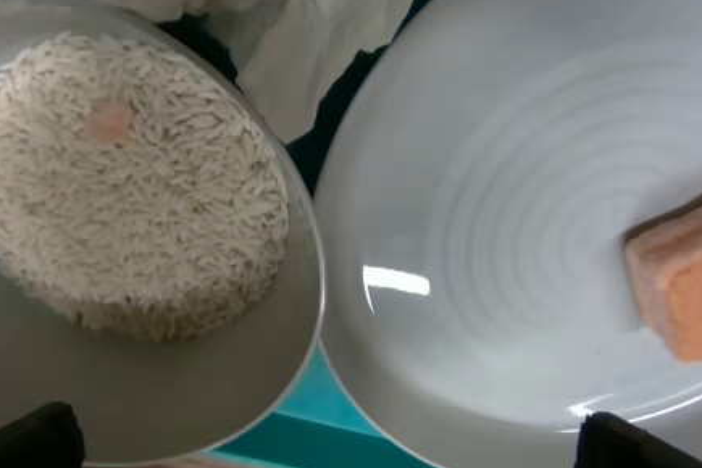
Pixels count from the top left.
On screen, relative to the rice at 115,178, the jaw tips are lower.
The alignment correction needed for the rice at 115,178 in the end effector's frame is 5.8 cm left and 2.6 cm up.
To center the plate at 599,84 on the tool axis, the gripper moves 7.1 cm right and 5.0 cm up.
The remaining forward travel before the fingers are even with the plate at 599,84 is 7.0 cm.
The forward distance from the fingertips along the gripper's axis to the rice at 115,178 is 6.5 cm.
